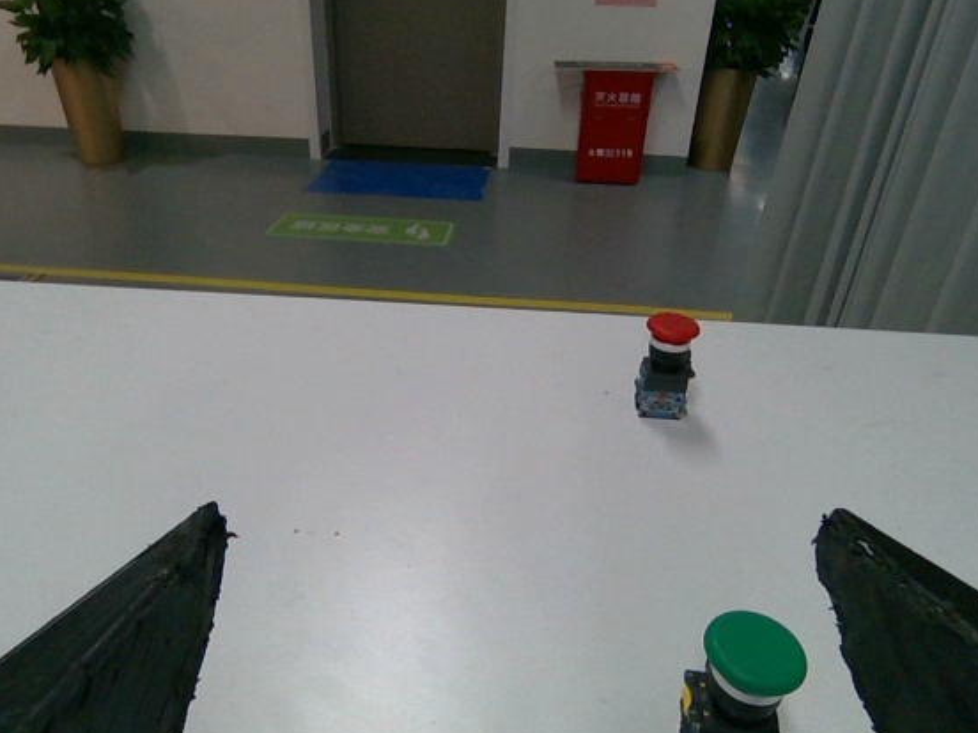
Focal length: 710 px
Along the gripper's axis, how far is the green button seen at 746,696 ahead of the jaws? 8.9 centimeters.
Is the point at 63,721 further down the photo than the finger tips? Yes.
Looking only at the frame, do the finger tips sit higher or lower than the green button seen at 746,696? Higher.
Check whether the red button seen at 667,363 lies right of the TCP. Yes.
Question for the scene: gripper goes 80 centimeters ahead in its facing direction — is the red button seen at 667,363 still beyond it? No.
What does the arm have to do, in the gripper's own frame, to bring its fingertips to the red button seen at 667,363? Right by 14.6 centimeters / down by 18.1 centimeters / forward by 36.7 centimeters.
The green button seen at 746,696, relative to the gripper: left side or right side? Right.
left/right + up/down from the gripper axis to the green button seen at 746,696 Right by 10.2 centimeters / down by 16.6 centimeters.
